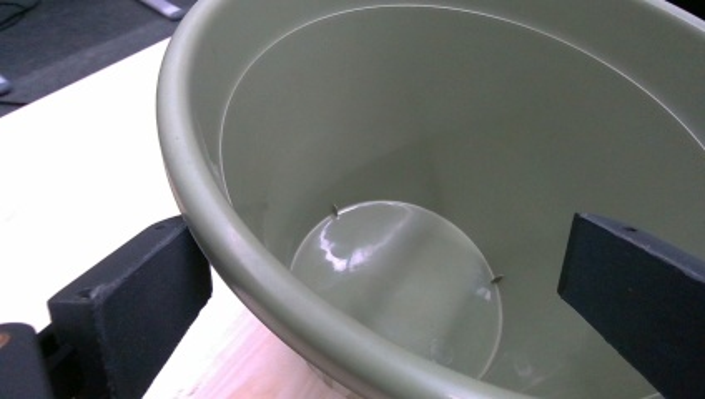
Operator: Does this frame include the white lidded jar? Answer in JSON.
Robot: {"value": false}
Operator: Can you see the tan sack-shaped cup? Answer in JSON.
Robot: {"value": false}
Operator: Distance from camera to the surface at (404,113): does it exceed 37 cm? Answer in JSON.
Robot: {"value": false}
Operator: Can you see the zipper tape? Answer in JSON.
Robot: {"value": false}
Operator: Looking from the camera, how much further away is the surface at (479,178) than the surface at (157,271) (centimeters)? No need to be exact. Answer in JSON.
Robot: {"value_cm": 14}
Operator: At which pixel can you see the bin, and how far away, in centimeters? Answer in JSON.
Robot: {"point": [416, 167], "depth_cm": 21}
